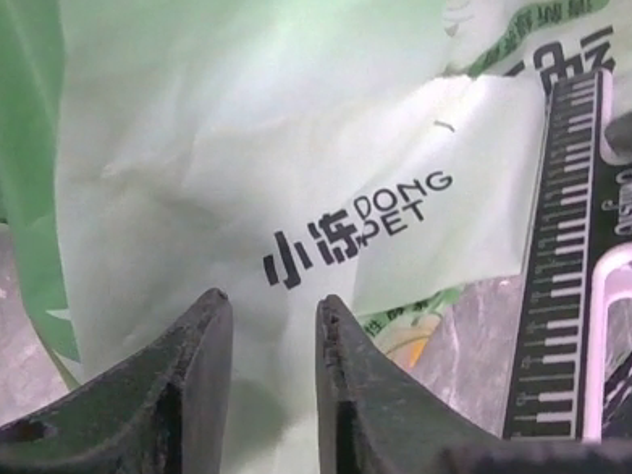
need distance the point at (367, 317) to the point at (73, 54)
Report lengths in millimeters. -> 91 mm
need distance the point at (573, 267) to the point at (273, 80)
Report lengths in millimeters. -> 83 mm
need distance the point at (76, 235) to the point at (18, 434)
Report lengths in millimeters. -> 73 mm
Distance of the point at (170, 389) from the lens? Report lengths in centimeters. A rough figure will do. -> 9 cm
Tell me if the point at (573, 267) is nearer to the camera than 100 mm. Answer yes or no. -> no
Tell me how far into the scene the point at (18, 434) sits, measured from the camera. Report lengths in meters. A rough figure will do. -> 0.07 m
